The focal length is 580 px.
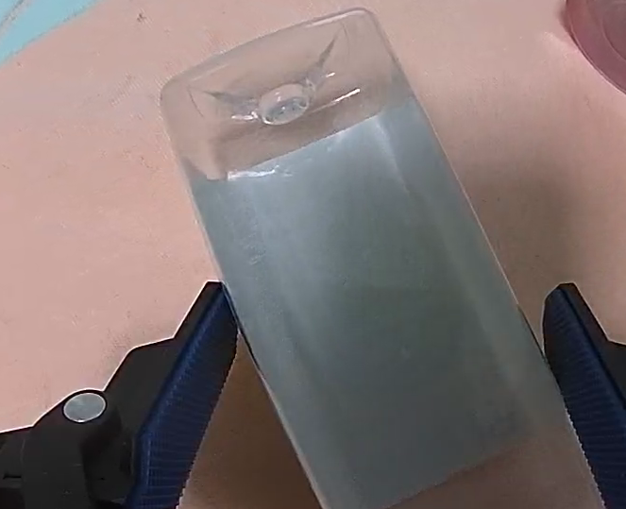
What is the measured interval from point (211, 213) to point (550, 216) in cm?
10.0

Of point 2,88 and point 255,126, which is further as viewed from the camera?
point 2,88

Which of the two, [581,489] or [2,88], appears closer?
[581,489]

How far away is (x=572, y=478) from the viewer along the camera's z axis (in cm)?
11.0

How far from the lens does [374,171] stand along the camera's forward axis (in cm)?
12.3

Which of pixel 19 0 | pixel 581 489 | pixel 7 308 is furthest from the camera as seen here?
pixel 19 0

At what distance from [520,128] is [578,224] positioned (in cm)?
3.5

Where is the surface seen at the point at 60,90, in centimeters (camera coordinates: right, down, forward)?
(-8.2, -4.9, 16.9)

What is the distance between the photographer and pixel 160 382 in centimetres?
9.2

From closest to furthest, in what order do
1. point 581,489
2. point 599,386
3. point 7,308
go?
point 599,386
point 581,489
point 7,308

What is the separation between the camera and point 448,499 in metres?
0.111

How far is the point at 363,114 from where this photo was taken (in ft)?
0.414

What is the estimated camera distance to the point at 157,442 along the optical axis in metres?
0.083

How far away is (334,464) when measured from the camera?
114mm

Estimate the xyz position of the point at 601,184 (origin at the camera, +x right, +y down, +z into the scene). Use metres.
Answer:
(0.091, -0.020, 0.166)

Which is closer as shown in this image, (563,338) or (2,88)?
(563,338)

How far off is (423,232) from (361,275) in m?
0.016

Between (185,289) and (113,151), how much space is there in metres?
0.047

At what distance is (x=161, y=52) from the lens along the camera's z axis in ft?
0.572

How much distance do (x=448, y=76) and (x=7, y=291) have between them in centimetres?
15.0

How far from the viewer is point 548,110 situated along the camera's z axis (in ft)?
0.568

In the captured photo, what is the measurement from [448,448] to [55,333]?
0.106 metres

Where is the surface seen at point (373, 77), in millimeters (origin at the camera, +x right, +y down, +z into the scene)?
(14, -41, 129)
